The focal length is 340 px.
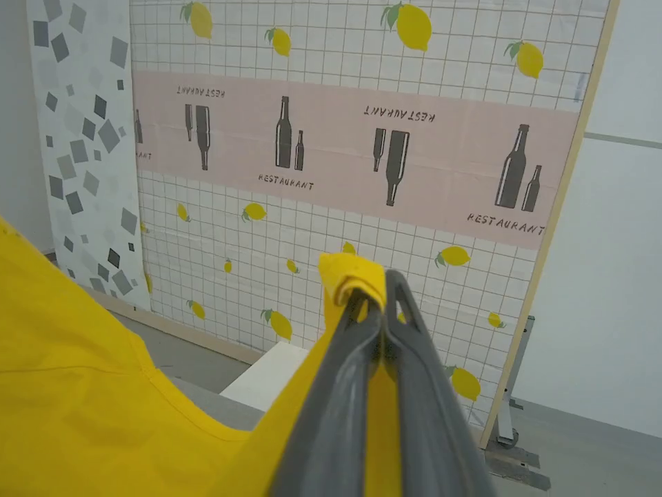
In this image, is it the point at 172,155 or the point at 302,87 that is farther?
the point at 172,155

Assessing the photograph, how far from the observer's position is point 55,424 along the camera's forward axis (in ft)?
0.70

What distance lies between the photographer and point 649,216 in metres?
0.75

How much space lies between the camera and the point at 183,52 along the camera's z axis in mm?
997

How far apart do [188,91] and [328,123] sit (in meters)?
0.46

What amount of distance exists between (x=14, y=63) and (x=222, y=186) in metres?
1.23

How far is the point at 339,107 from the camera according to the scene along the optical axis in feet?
2.78

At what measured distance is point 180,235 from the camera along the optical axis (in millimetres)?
1193

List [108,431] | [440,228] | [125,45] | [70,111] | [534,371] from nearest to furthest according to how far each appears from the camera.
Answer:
[108,431] < [440,228] < [534,371] < [125,45] < [70,111]

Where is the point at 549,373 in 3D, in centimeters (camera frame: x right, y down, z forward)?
(65.7, 38.0, 95.5)

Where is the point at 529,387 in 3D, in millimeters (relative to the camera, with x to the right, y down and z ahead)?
(616, 435, 994)

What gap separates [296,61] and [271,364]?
32.86 inches

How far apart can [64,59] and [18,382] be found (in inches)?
55.85

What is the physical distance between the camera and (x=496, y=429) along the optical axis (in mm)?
919

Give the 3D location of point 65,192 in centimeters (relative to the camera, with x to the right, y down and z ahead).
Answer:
(-101.3, -21.6, 138.8)

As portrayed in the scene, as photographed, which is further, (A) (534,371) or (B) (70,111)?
(B) (70,111)

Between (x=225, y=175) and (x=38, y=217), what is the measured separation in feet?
4.41

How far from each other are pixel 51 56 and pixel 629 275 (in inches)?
76.47

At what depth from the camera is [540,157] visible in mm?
683

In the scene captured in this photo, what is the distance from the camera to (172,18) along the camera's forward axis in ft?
3.22

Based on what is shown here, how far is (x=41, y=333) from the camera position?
0.22 metres

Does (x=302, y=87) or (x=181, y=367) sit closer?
(x=302, y=87)

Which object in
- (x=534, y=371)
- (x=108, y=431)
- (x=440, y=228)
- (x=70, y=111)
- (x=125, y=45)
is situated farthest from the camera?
(x=70, y=111)
